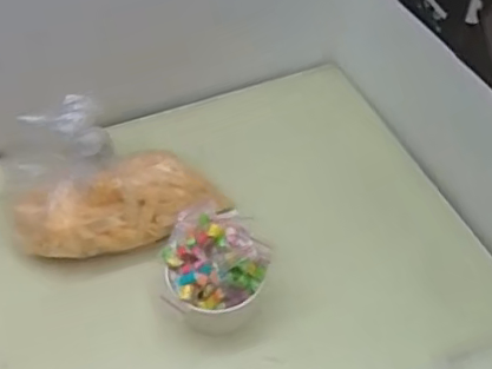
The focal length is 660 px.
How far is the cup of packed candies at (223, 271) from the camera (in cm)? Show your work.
Endpoints: (214, 210), (214, 333)
Physical span ~ 13.2 cm
Apparent span = 333 - 210 = 123 px
Distance = focal length * physical span / apparent span = 660 * 13.2 / 123 = 70.8 cm
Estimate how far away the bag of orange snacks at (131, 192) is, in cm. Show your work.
Endpoints: (3, 198), (228, 198)
Physical span ~ 26.7 cm
Apparent span = 228 - 3 = 225 px
Distance = focal length * physical span / apparent span = 660 * 26.7 / 225 = 78.3 cm
